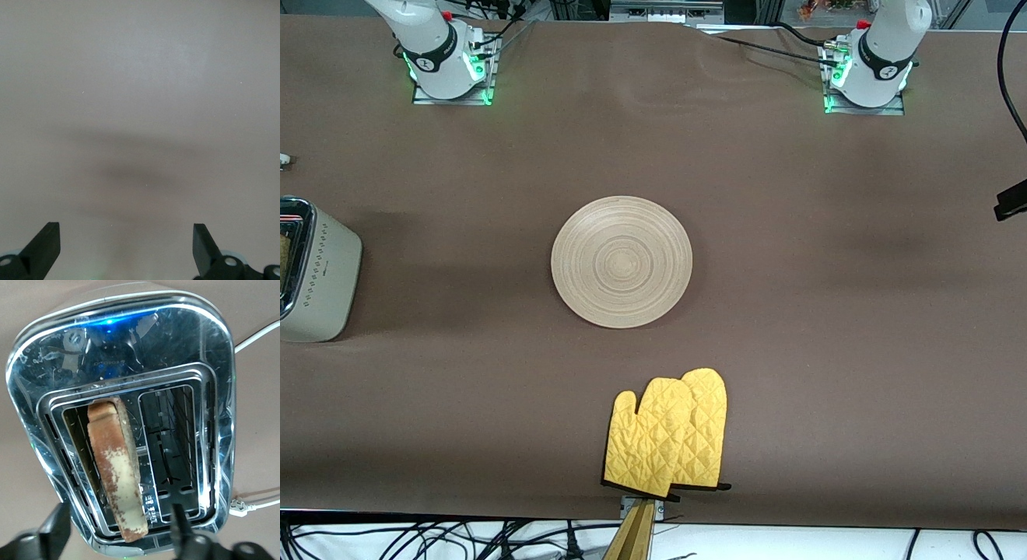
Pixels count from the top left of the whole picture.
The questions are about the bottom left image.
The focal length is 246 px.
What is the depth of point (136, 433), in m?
0.177
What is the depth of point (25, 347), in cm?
13.9
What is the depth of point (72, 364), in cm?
14.4
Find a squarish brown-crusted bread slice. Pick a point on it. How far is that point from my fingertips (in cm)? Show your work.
Where the fingertips would meet: at (122, 514), depth ≈ 16.4 cm
Squarish brown-crusted bread slice: at (117, 466), depth ≈ 14.6 cm
Forward = object depth − fingertip depth = 14.6 − 16.4 = -1.8 cm
Right of the fingertips ≈ -0.2 cm
Down from the fingertips ≈ -3.6 cm
Total distance = √(forward² + right² + down²) = √((-1.8)² + (-0.2)² + (-3.6)²) = 4.0 cm
